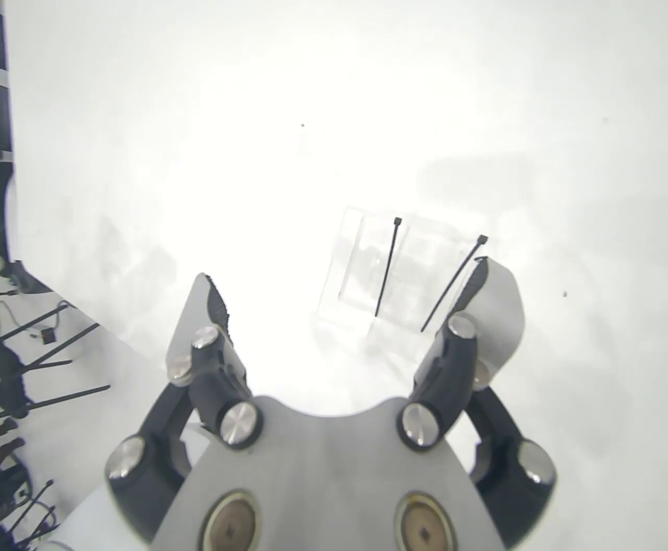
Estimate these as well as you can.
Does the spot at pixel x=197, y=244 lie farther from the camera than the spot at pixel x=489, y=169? yes
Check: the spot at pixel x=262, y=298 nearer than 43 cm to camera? yes
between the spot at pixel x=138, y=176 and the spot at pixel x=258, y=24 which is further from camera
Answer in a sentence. In terms of distance to the camera, between the spot at pixel x=138, y=176 and the spot at pixel x=258, y=24 the larger belongs to the spot at pixel x=138, y=176.
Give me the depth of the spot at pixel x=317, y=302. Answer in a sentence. The spot at pixel x=317, y=302 lies at roughly 23.5 cm from the camera.
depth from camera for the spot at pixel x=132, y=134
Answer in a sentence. The spot at pixel x=132, y=134 is at a depth of 29.1 cm.
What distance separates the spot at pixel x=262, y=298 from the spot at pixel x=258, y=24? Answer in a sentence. distance from the spot at pixel x=262, y=298 to the spot at pixel x=258, y=24 is roughly 25.8 cm
